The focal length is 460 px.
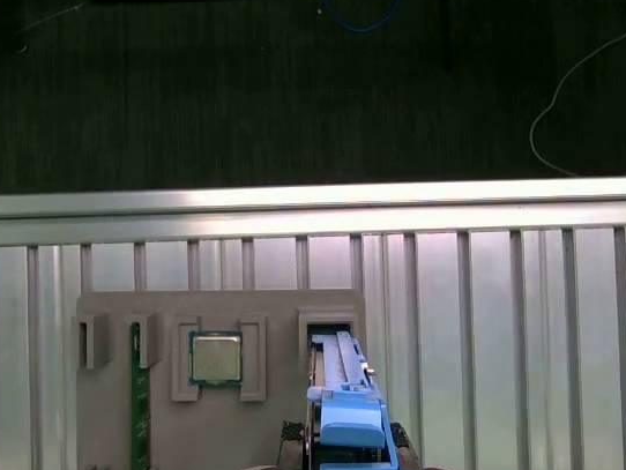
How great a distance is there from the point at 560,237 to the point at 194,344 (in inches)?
10.97

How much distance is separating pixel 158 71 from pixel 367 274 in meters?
1.030

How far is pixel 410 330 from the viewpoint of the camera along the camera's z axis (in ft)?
1.095

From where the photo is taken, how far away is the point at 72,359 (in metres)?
0.302

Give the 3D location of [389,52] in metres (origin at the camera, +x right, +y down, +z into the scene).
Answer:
(0.197, -0.467, 1.175)

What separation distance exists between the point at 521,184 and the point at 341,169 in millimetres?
833

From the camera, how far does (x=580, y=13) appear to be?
1204 mm

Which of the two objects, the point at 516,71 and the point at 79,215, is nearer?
the point at 79,215

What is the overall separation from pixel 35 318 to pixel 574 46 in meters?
1.362

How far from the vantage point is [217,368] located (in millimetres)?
312

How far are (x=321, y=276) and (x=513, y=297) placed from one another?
144mm

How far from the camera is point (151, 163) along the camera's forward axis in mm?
1149

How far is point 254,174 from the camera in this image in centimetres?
115.2

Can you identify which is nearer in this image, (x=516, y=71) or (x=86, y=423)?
(x=86, y=423)

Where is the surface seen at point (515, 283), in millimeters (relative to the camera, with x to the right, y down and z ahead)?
(151, 36, 337)

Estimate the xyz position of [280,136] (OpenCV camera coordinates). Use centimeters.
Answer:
(-8.3, -24.7, 115.7)

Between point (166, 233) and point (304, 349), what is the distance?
13.0cm

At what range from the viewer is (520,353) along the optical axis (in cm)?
33.4

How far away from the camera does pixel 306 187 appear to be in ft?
1.108

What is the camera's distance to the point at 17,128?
1.151m

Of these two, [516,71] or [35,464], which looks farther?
[516,71]
